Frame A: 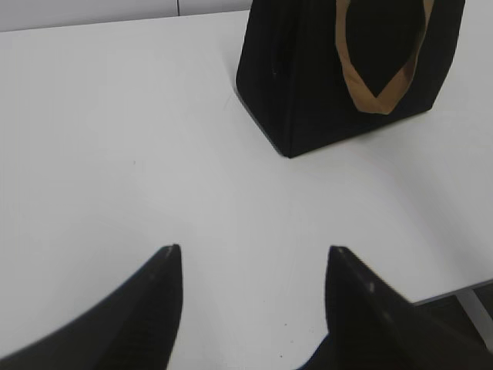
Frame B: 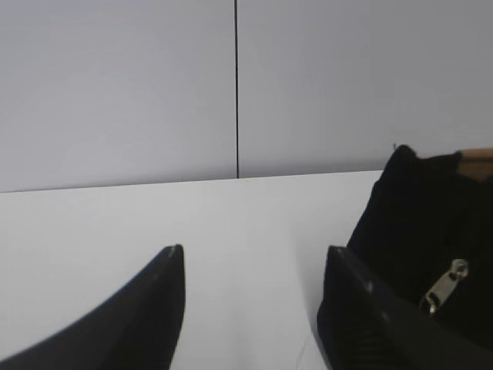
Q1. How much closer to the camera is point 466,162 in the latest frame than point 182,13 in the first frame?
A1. 49.3 cm

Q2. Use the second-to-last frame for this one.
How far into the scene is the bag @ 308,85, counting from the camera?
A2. 41.4 cm

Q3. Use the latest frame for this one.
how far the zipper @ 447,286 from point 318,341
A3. 13.9 cm

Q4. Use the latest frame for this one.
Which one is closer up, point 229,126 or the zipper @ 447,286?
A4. the zipper @ 447,286

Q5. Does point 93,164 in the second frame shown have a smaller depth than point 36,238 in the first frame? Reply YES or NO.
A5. NO

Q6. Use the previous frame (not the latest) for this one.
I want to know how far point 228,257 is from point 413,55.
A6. 31.5 cm

